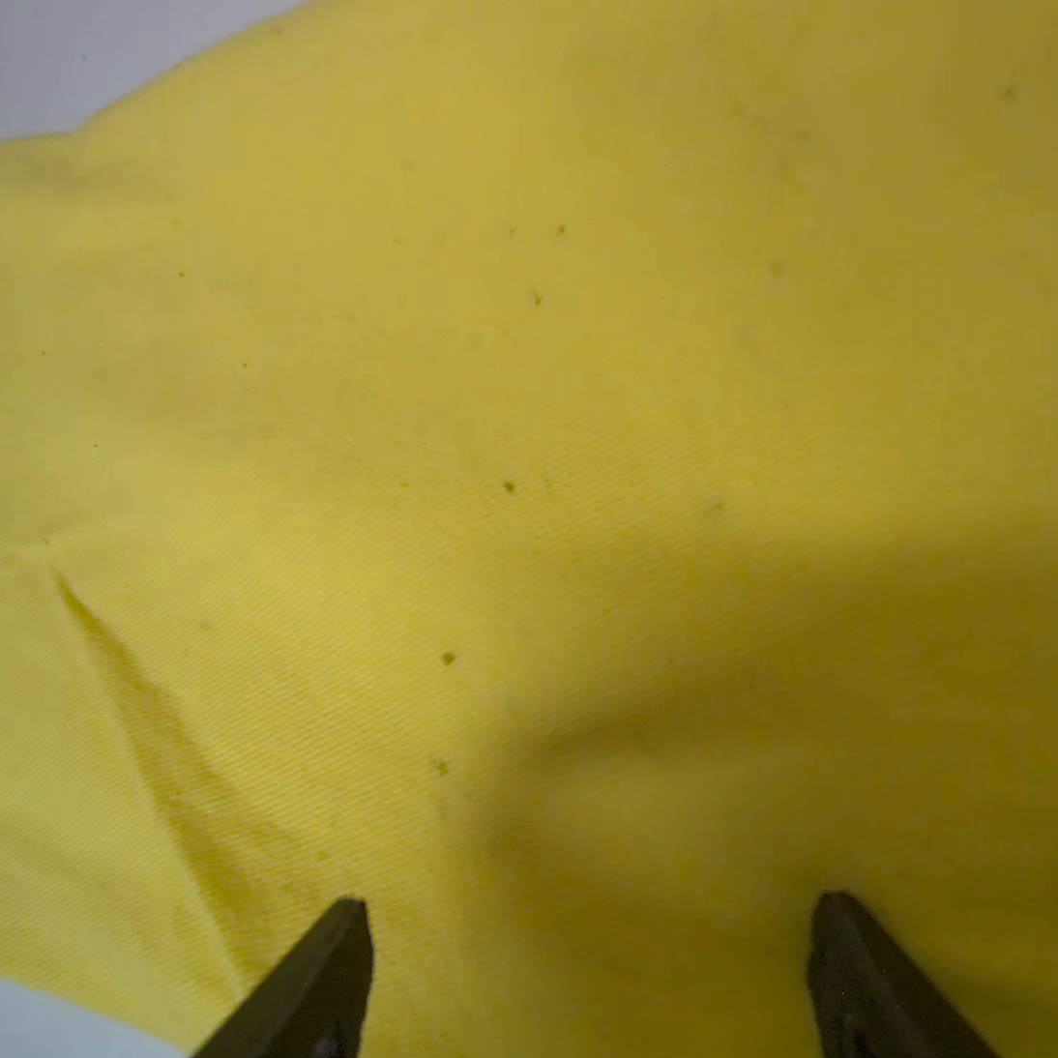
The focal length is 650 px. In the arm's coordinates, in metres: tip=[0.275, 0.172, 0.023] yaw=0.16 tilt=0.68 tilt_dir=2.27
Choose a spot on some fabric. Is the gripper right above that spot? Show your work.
Fabric: at (646, 403)
Where the gripper would land: (617, 907)
Error right in the image ≈ 0.007 m
Error up in the image ≈ 0.079 m
Image right, in the arm's axes = (cos(yaw), sin(yaw)) = (cos(0.16), sin(0.16)) = (0.987, 0.159)
Image up, in the arm's axes = (-sin(yaw), cos(yaw)) = (-0.159, 0.987)
Move = error right × image right + error up × image up = 0.007 × (0.987, 0.159) + 0.079 × (-0.159, 0.987) = (-0.006, 0.079) m
New position = tip + move = (0.275, 0.172) + (-0.006, 0.079) = (0.269, 0.251) m
Distance to move = √((-0.006)² + 0.079²) = 0.079 m
Lined up (within 0.02 m)? 0.079 ≥ 0.02, so no
